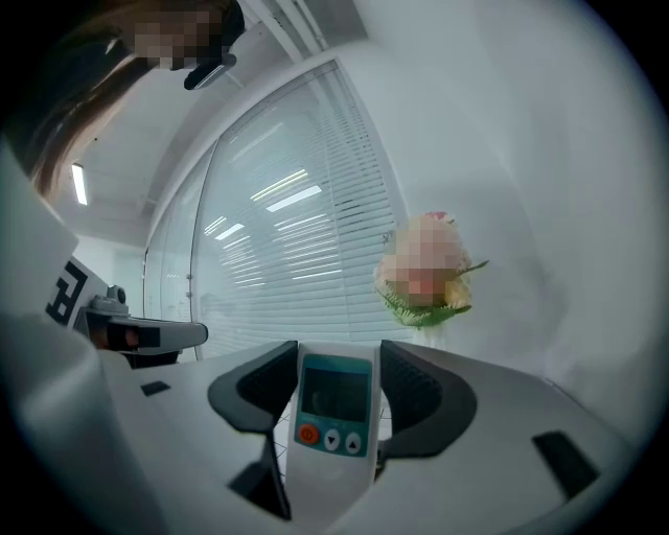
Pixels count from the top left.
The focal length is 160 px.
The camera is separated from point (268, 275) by 20 in.
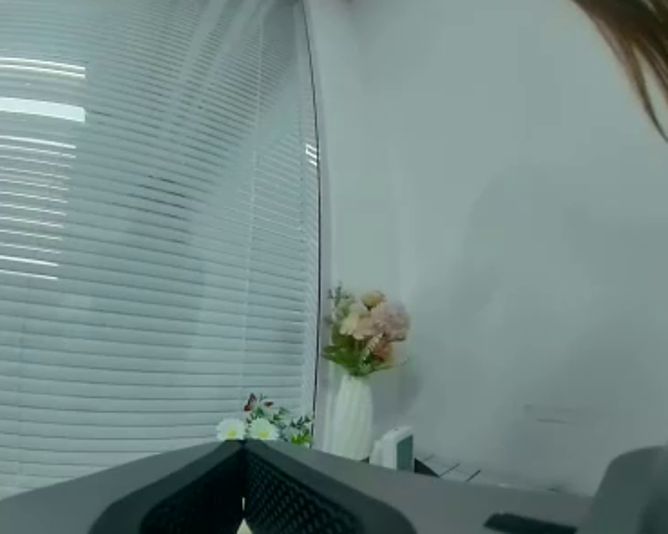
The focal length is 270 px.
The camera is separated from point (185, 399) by 15 in.
